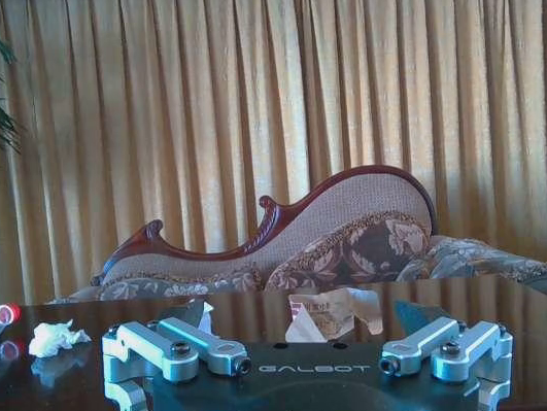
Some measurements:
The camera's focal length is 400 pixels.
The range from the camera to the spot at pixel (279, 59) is 2.47 meters.
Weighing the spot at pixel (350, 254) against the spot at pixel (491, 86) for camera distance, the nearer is the spot at pixel (350, 254).
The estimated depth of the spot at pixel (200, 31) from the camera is 2.49 meters.
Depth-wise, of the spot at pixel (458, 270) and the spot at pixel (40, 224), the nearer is the spot at pixel (458, 270).
